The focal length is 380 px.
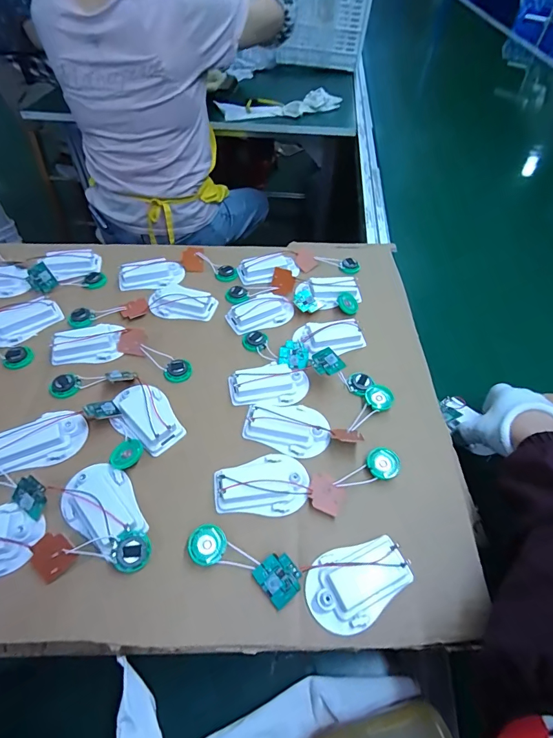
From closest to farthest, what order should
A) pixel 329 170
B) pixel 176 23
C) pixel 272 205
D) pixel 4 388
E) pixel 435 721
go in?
pixel 435 721, pixel 4 388, pixel 176 23, pixel 329 170, pixel 272 205

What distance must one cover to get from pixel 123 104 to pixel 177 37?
0.172 m

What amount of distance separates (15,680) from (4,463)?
17.3 cm

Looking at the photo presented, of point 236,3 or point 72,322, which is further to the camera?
point 236,3

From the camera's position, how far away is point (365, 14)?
47.60 inches

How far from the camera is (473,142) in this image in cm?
205.7

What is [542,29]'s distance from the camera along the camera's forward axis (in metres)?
1.577

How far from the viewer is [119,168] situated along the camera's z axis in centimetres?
90.4

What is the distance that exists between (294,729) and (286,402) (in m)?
0.252

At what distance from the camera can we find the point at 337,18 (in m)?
1.197

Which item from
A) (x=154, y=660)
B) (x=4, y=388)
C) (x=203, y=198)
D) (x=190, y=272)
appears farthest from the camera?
(x=203, y=198)

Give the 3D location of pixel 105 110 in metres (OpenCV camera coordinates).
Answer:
(-0.367, -0.554, 0.823)

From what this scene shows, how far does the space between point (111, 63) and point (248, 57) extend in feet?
2.484

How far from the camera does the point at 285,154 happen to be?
99.53 inches

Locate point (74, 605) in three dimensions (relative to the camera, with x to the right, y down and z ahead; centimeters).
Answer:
(-14.5, 17.0, 27.6)

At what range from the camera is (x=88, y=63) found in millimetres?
757

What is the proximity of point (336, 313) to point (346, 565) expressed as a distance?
280mm

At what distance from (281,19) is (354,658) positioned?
110.8 cm

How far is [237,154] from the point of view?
222.7 centimetres

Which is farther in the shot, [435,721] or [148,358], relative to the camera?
[148,358]

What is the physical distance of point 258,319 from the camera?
0.443 metres

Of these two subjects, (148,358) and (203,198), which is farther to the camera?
(203,198)

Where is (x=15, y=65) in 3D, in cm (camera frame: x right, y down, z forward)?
(-88.9, -103.5, 130.8)
